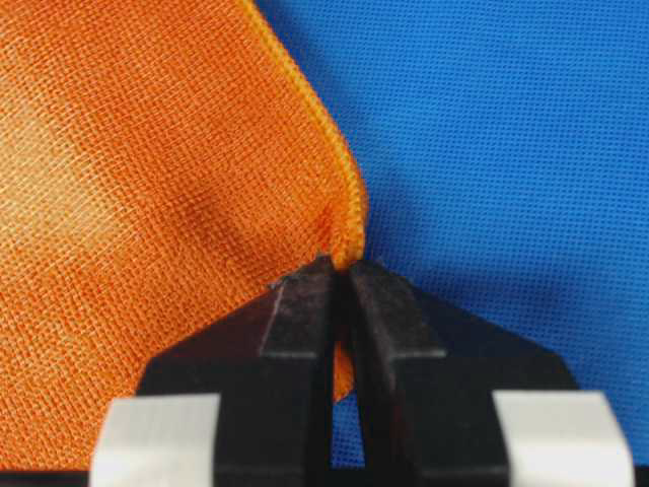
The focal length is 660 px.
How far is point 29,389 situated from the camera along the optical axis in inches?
6.71

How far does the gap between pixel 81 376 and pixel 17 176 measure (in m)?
0.056

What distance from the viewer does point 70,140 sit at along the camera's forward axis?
0.176 meters

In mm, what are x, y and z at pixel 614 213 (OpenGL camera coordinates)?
(67, 9, -150)

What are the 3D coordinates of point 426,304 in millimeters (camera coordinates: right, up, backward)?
(18, -9, -109)

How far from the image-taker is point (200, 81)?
0.179 metres

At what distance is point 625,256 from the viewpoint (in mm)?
149

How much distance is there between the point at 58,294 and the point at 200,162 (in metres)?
0.051

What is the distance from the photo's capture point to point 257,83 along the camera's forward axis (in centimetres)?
17.8

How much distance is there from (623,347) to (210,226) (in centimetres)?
10.3

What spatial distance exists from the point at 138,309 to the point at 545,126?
0.111 metres

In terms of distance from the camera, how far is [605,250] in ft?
0.490

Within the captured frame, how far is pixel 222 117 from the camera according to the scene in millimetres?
177

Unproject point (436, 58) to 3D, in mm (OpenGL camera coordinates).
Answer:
(28, 47, -160)

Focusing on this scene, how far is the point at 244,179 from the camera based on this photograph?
17.5cm

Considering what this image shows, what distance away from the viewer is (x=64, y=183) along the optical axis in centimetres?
17.5

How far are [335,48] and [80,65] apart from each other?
0.230ft

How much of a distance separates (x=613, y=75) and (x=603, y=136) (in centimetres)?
1.5
